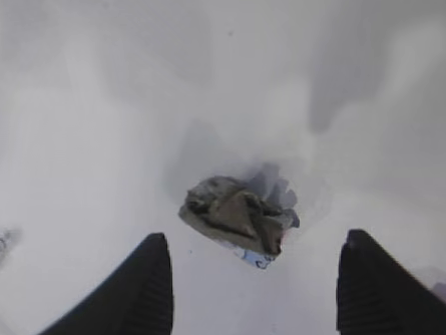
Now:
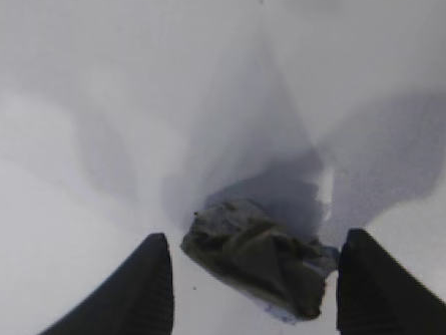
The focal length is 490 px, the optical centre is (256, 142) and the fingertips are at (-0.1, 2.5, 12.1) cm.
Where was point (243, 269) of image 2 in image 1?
[224, 223]
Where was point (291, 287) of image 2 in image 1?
[259, 233]
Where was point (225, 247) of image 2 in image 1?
[210, 209]
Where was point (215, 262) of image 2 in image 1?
[204, 221]
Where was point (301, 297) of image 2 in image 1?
[266, 240]
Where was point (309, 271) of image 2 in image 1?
[271, 221]
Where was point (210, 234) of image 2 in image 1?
[200, 202]
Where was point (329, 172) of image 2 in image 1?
[287, 154]
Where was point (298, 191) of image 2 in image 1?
[265, 170]
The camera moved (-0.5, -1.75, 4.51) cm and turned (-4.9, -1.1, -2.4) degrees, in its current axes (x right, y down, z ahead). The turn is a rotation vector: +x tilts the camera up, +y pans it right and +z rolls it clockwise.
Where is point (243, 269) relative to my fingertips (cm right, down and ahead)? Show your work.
Match in image 1: (224, 223)
Lens distortion: small
With the camera's turn undone = (224, 223) rotated by (4.9, 1.1, 2.4) degrees = (231, 179)
Shift in y = 179 - 269 = -90 px
Pixels from centre = 179 - 142 = 37 px
Depth = (focal length * move down - pixels from centre * move ahead) / shift = (490 * (-1.75) - 37 * 4.51) / (-90) = (-857.5 - 166.87) / (-90) = -1024.37 / (-90) = 11.4 cm
Right of the camera = (x - centre x) * depth / focal length = (243 - 256) * 11.4 / 490 = -0.3 cm
Down from the camera = (y - centre y) * depth / focal length = (269 - 142) * 11.4 / 490 = 3.0 cm
From the fingertips = (right, down, depth) - fingertips = (-0.3, 3.0, 11.4) - (-0.1, 2.5, 12.1) = (-0.2, 0.5, -0.7) cm
Is that point where the fingertips would close? yes
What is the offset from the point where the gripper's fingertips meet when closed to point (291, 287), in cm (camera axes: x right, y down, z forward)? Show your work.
Match in image 1: (259, 233)
Lens distortion: small
With the camera's turn undone = (259, 233) rotated by (4.9, 1.1, 2.4) degrees = (265, 190)
Shift in y = 190 - 287 = -97 px
Pixels from centre = 190 - 142 = 48 px
Depth = (focal length * move down - pixels from centre * move ahead) / shift = (490 * (-1.75) - 48 * 4.51) / (-97) = (-857.5 - 216.48) / (-97) = -1073.98 / (-97) = 11.1 cm
Right of the camera = (x - centre x) * depth / focal length = (291 - 256) * 11.1 / 490 = 0.8 cm
Down from the camera = (y - centre y) * depth / focal length = (287 - 142) * 11.1 / 490 = 3.3 cm
From the fingertips = (right, down, depth) - fingertips = (0.8, 3.3, 11.1) - (-0.1, 2.5, 12.1) = (0.9, 0.8, -1.0) cm
Is that point where the fingertips would close? yes
